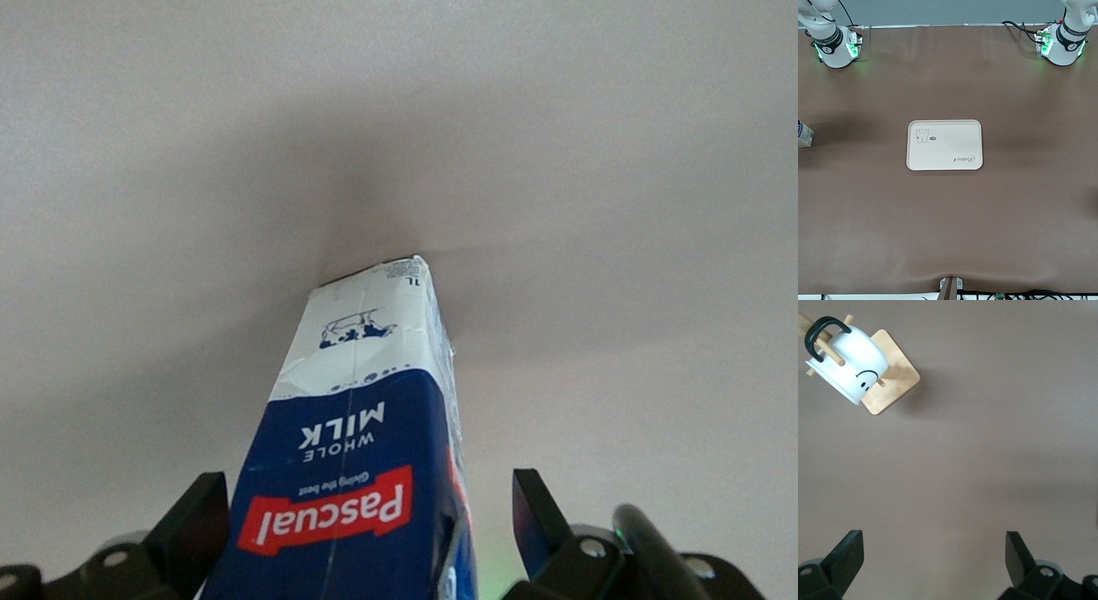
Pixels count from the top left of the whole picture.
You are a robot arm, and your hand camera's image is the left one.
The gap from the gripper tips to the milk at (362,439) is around 1.9 cm.
